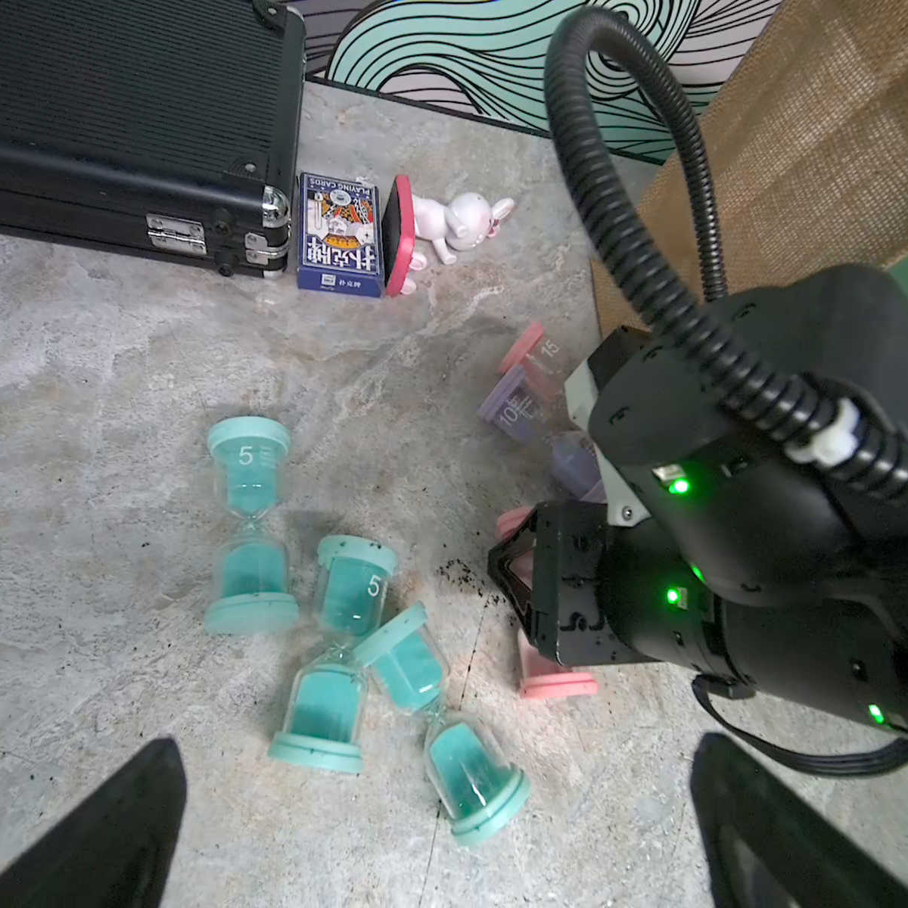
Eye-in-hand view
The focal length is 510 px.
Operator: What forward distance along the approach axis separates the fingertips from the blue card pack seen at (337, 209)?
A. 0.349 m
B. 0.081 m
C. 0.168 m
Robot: A
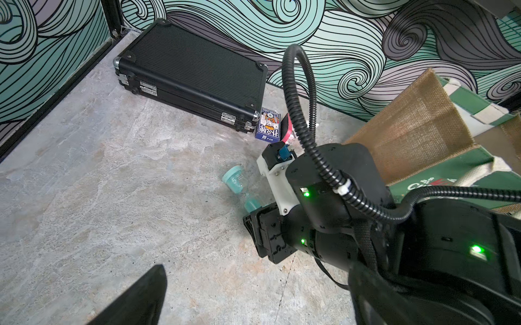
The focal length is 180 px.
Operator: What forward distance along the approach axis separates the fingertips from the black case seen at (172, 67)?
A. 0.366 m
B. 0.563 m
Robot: A
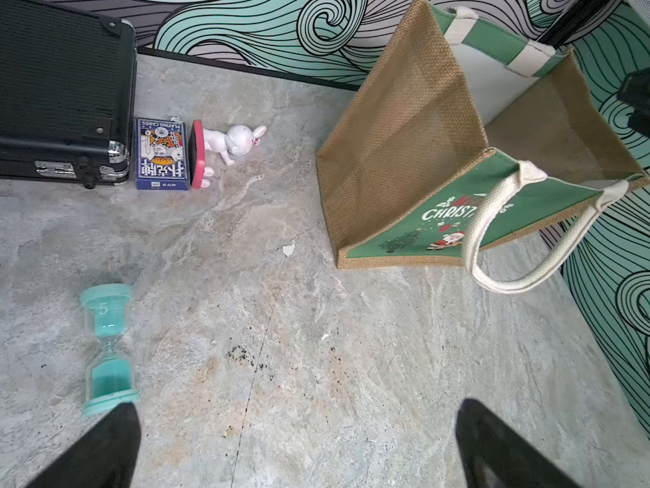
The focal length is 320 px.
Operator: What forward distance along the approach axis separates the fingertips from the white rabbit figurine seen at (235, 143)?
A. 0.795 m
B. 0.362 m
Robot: B
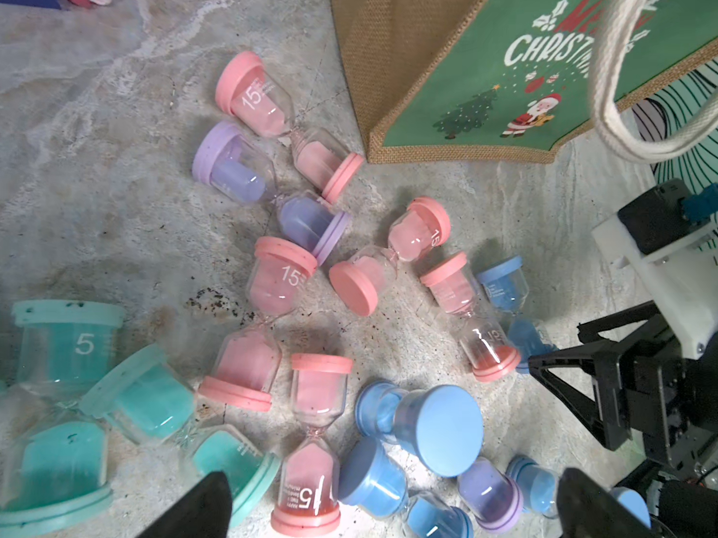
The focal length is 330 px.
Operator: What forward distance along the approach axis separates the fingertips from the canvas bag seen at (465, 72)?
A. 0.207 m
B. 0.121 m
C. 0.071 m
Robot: A
